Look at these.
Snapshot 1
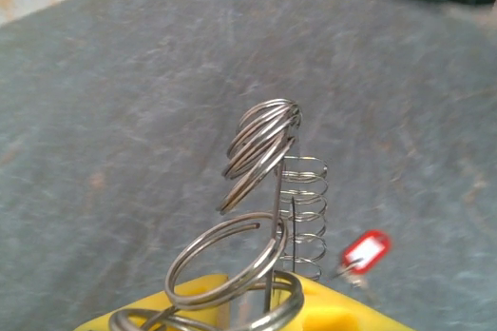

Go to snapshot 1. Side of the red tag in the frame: right.
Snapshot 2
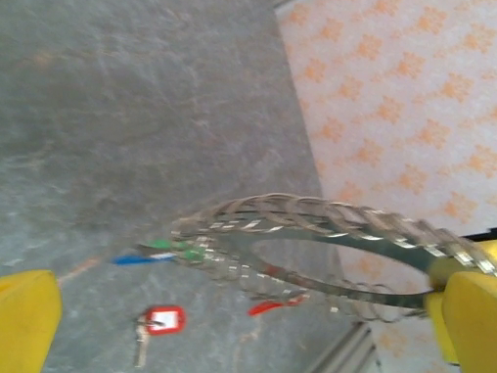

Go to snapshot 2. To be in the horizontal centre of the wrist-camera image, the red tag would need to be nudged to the right.
